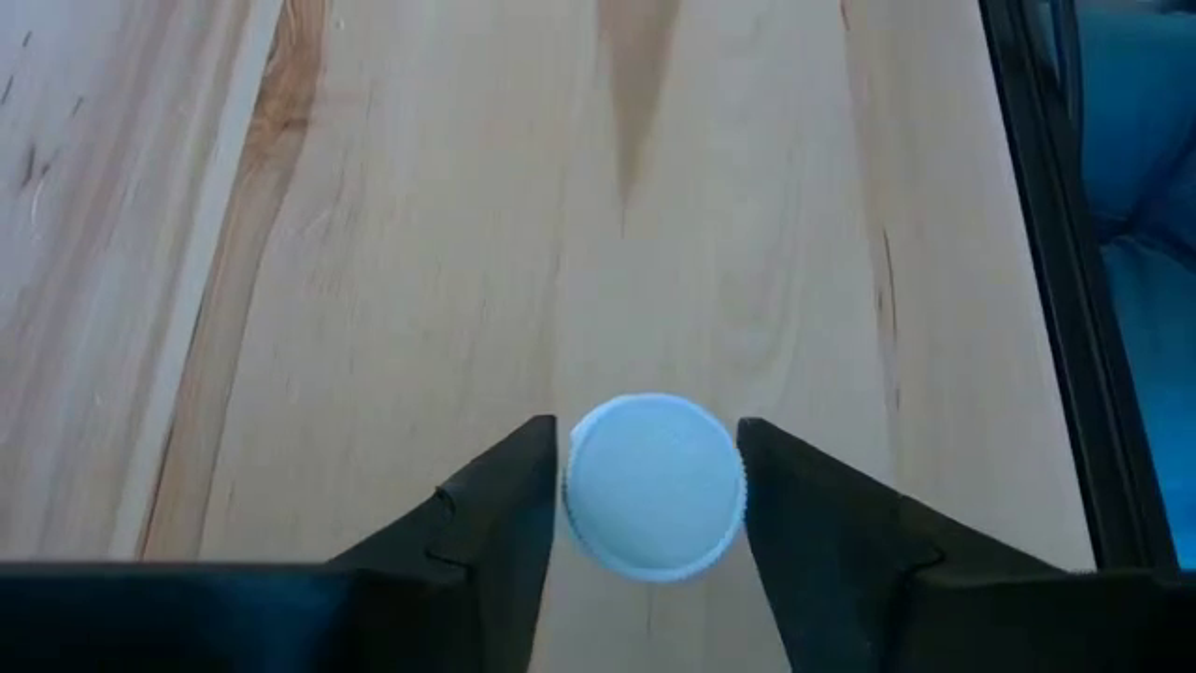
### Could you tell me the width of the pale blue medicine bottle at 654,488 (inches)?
1

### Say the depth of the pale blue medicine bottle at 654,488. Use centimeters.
9

